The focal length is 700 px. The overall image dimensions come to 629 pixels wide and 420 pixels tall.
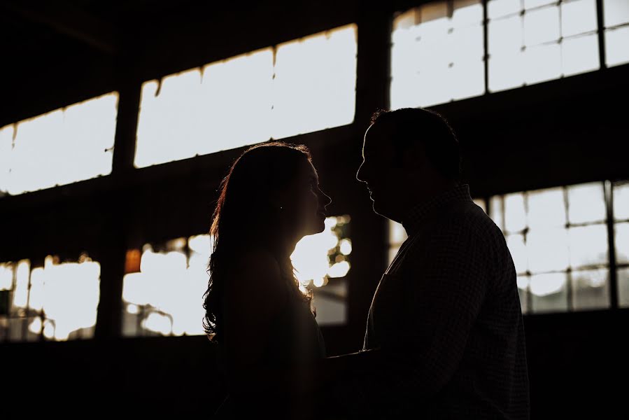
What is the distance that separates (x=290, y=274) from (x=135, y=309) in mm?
9234

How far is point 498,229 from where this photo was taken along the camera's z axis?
5.94ft

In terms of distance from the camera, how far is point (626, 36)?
6867mm

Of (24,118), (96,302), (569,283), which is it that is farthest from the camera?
(24,118)

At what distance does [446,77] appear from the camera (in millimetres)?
8141

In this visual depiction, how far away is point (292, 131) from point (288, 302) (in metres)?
7.63

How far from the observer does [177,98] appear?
1095 centimetres

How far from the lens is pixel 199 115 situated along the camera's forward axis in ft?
34.5

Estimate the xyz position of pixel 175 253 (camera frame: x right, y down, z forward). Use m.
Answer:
(-2.08, 0.64, 10.48)

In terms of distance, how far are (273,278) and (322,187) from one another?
23.1 ft

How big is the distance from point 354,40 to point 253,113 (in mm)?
1788

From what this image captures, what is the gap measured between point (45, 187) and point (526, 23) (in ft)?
28.8

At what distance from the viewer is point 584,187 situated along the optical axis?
23.1ft

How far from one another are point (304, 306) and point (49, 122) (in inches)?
475

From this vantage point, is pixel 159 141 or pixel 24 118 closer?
pixel 159 141

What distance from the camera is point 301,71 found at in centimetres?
956

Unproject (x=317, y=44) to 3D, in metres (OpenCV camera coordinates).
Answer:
(0.04, -2.25, 9.57)

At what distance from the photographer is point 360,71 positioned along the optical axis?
882 centimetres

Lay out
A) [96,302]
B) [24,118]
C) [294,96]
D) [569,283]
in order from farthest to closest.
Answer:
[24,118] > [96,302] > [294,96] > [569,283]

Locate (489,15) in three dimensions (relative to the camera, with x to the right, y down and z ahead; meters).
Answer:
(1.96, -2.17, 7.86)

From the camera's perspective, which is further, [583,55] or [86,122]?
[86,122]

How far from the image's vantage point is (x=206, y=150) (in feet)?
33.8
